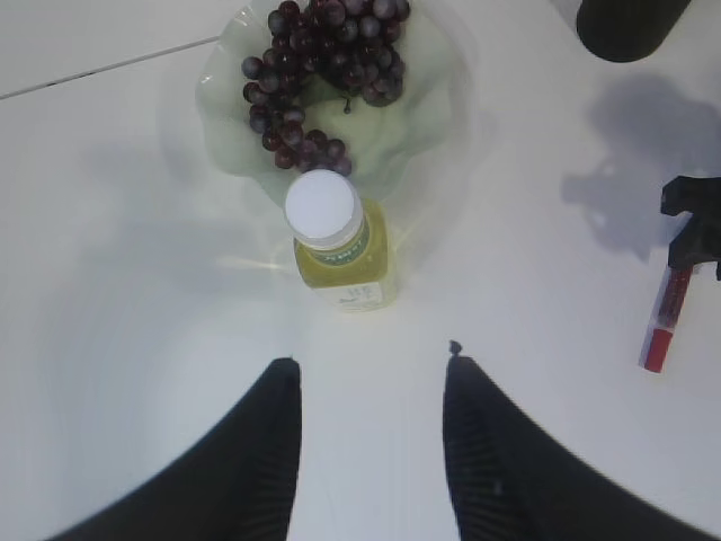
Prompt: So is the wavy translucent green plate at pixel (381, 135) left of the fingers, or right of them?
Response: right

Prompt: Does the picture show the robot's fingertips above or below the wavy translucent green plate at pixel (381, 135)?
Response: below

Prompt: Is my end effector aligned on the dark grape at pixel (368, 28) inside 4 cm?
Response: no

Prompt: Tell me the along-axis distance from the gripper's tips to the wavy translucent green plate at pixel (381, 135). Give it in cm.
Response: about 41.6 cm

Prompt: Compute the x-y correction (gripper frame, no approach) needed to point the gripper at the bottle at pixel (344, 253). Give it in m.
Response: left by 0.013 m and down by 0.041 m

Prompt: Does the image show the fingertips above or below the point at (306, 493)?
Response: above

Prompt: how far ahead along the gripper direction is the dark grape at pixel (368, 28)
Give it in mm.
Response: about 396 mm

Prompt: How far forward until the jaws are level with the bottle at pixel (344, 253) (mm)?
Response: about 193 mm

